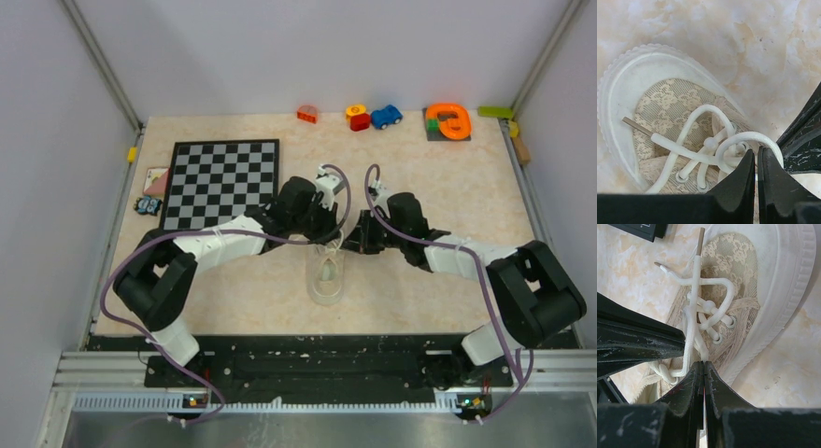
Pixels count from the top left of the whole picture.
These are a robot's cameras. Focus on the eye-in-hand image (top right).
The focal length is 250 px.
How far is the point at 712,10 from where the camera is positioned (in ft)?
0.765

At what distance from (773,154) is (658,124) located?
0.278 ft

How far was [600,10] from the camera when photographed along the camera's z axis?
0.726ft

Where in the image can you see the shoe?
(655, 118)

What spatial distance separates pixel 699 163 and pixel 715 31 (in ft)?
0.402

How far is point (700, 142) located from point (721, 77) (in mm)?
75

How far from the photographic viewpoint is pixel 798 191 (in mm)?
80

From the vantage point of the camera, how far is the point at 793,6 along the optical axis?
0.802 feet

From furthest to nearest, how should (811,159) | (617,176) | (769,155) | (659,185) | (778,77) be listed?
(778,77) > (617,176) > (659,185) > (811,159) > (769,155)

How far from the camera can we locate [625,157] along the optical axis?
0.571 feet

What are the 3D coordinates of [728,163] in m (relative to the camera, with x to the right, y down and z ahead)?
(0.013, 0.034, 0.166)

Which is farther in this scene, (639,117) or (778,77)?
(778,77)

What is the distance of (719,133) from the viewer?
0.559ft

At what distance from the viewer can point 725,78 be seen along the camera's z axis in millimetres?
232

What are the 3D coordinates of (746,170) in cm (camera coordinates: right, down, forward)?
(1.6, 2.4, 10.5)

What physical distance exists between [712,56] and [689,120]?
0.277 feet

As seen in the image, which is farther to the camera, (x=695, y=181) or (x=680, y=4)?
(x=680, y=4)

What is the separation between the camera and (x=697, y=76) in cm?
17.9
